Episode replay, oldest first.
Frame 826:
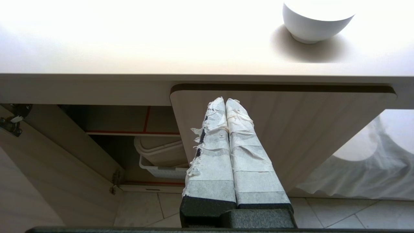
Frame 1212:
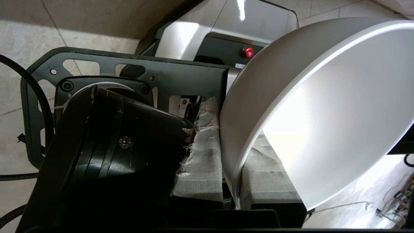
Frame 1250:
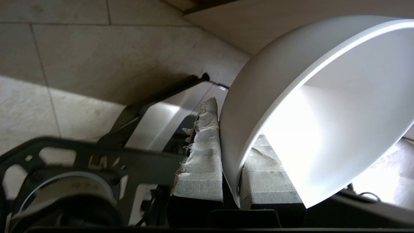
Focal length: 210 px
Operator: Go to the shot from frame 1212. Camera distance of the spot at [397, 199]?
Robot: Roughly 319.5 centimetres.
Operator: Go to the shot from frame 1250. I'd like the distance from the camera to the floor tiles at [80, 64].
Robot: 59.9 centimetres.
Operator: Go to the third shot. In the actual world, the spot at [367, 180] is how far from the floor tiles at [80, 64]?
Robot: roughly 207.5 centimetres
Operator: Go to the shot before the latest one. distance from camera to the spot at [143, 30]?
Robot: I'd say 65.1 centimetres.
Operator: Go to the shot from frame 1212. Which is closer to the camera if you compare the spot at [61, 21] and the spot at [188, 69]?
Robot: The closer one is the spot at [188, 69].
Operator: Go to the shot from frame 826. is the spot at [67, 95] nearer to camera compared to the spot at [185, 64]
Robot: no
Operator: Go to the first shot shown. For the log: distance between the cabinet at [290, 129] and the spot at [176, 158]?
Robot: Best guess: 57.0 centimetres.
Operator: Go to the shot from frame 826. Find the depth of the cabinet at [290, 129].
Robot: 46.5 centimetres or so.
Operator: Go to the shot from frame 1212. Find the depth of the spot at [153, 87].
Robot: Around 26.4 centimetres.
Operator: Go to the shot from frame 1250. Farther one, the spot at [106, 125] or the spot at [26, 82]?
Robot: The farther one is the spot at [106, 125].
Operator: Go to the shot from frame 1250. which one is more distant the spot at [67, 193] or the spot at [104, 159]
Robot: The spot at [104, 159], I'd say.
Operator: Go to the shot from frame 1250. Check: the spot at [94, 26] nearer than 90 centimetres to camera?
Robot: yes
